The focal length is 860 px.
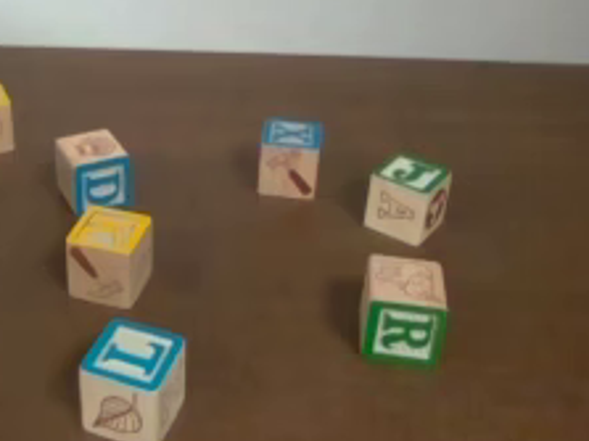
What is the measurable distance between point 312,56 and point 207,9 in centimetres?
8.6

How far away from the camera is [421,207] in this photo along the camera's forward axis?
435 mm

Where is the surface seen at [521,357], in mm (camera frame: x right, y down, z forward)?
(92, 56, 380)

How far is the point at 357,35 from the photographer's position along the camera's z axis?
2.103ft

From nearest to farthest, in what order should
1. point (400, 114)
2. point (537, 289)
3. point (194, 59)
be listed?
point (537, 289)
point (400, 114)
point (194, 59)

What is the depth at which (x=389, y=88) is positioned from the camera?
599 millimetres

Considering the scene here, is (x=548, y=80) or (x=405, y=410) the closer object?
(x=405, y=410)

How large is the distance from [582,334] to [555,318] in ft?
0.04

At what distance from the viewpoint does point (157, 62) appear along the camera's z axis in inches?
23.77

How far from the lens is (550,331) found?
397 millimetres

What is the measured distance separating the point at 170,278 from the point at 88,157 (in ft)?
0.26

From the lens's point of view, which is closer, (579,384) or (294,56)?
(579,384)

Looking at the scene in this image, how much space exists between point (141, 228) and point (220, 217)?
0.07 meters

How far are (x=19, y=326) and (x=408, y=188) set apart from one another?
0.648ft

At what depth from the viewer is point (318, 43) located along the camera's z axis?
0.64 meters

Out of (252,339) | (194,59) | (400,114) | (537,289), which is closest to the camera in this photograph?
(252,339)

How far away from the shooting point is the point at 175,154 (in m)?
0.50

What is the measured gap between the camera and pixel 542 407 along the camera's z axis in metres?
0.36

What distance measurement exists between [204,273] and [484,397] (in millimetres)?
133

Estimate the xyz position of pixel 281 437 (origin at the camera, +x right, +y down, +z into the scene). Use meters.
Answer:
(-0.006, 0.080, 0.329)

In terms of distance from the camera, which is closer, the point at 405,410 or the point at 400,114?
the point at 405,410

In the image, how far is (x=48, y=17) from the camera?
600 millimetres

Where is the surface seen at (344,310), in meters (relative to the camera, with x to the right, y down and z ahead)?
(0.021, 0.039, 0.394)
